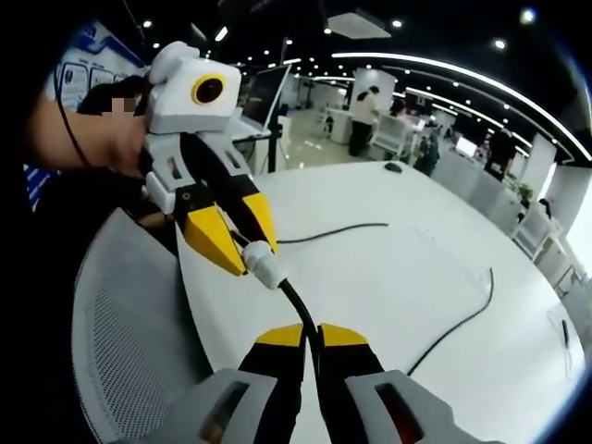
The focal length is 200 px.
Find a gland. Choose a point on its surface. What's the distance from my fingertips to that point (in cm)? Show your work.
Where the fingertips would meet: pixel (310, 319), depth: about 12.5 cm
Gland: pixel (260, 262), depth: about 11.6 cm
Forward = object depth - fingertip depth = 11.6 - 12.5 = -0.9 cm
Right of the fingertips: about -3.1 cm
Down from the fingertips: about -4.2 cm
Total distance = sqrt(forward^2 + right^2 + down^2) = sqrt((-0.9)^2 + (-3.1)^2 + (-4.2)^2) = 5.3 cm
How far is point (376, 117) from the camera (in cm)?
282.7
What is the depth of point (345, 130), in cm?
372.5
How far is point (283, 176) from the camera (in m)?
0.660
